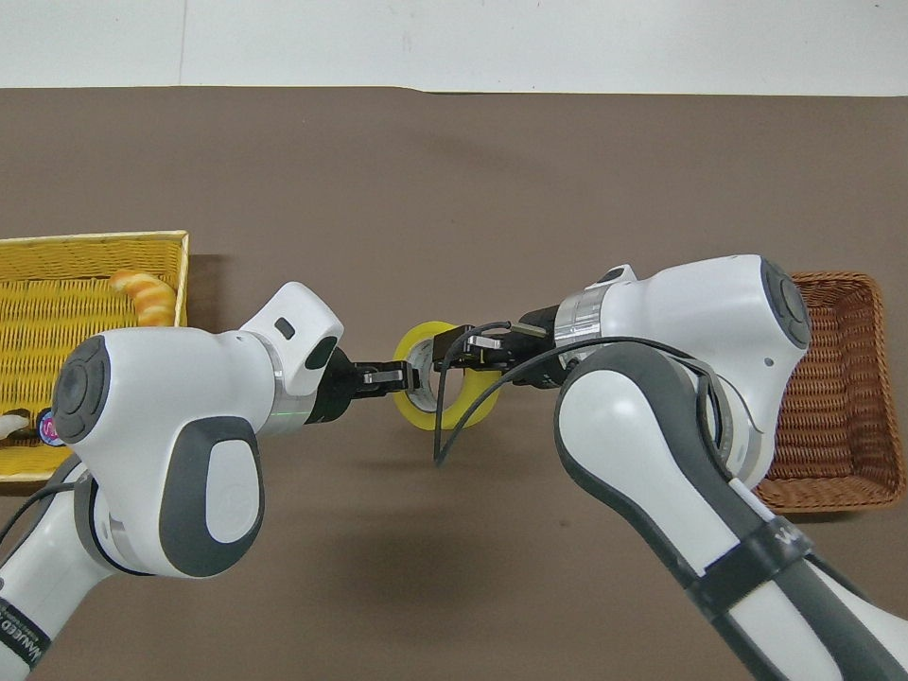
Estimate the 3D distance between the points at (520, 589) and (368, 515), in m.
0.220
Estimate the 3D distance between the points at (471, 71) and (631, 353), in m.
0.664
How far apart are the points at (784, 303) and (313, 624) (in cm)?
67.8
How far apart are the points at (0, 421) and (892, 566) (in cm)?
116.4
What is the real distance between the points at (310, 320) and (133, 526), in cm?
19.3
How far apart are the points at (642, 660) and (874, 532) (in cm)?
35.0
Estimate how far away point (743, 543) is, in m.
0.347
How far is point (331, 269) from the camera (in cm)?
89.3
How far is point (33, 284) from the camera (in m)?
0.874
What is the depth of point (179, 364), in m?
0.442
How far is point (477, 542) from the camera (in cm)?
84.9
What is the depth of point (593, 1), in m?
0.966
